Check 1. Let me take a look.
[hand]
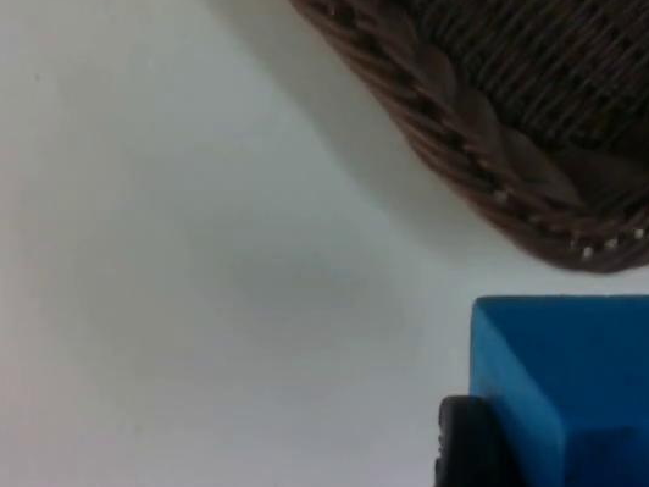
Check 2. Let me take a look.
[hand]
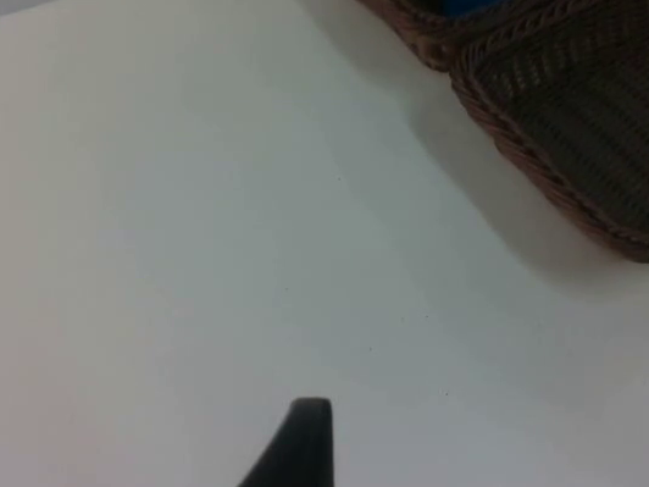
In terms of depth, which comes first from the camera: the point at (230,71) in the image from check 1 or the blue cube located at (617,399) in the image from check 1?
The blue cube located at (617,399) in the image from check 1

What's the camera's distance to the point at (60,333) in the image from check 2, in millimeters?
About 459 millimetres

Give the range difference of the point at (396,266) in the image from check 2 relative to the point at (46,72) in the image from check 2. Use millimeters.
About -106 millimetres

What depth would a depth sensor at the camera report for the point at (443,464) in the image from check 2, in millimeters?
About 405 millimetres

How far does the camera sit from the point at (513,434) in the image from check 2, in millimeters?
About 412 millimetres

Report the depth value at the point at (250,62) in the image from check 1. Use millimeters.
About 277 millimetres

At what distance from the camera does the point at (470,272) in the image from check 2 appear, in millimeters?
About 467 millimetres

